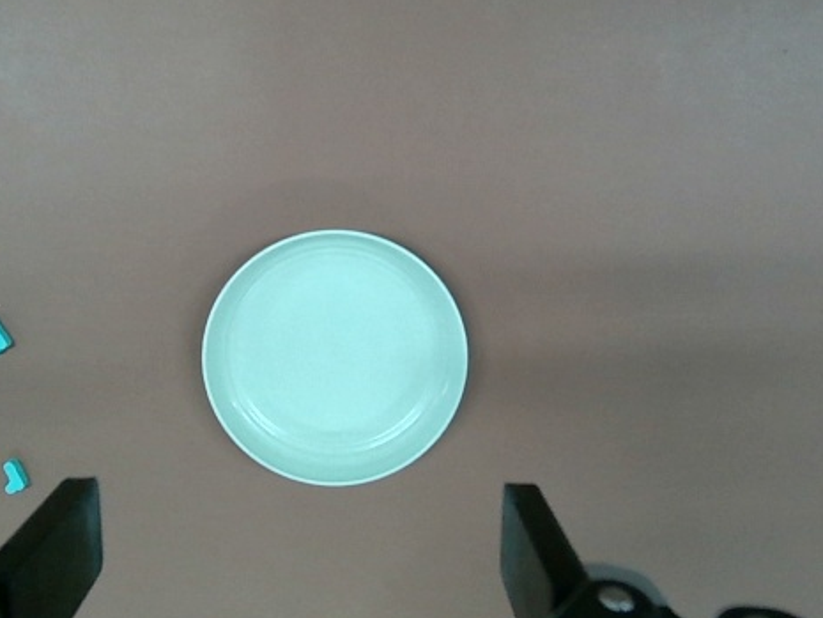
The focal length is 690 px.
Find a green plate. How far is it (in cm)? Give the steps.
Location: (335, 339)
Edges: (202, 357), (466, 357)
Size in pixels = 466 - 202 = 264 px
Physical size ~ 19.8 cm
Distance from the camera = focal length * physical size / size in pixels = 690 * 19.8 / 264 = 51.8 cm
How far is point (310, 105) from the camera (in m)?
0.51
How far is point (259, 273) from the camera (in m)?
0.51
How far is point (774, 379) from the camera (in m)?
0.54
